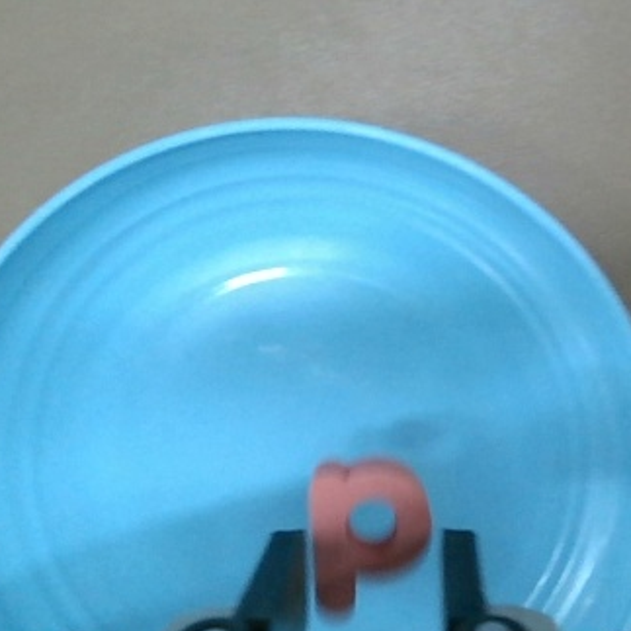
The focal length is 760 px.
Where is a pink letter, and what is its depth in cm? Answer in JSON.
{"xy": [340, 489], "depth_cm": 15.2}
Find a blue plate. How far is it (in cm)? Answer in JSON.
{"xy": [258, 299], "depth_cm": 21.4}
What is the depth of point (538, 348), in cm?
21.1
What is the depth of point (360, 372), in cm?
21.7
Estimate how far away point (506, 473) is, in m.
0.22
